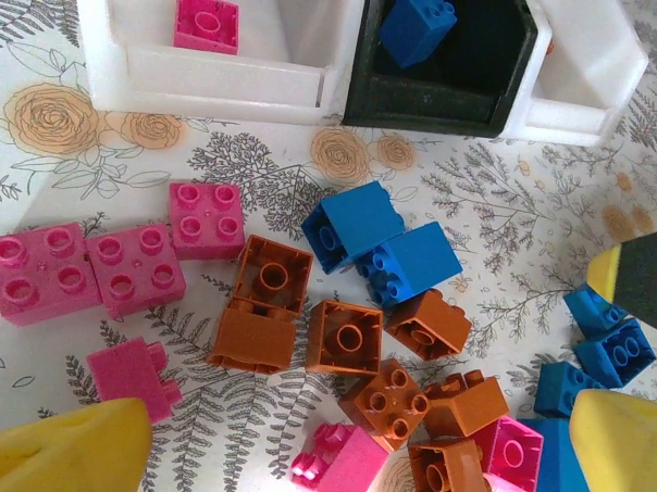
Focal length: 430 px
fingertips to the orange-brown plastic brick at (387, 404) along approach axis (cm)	8
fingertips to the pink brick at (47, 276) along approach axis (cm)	7
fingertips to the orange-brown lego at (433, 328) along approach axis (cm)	11
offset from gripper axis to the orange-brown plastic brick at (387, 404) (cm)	1 to the right, 7 down
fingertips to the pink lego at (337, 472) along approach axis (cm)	5
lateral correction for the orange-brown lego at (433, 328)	right
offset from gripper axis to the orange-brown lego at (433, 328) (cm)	4 to the right, 5 down
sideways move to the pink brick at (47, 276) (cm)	12 to the left
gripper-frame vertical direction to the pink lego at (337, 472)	down
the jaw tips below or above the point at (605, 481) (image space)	above
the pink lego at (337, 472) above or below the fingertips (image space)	below
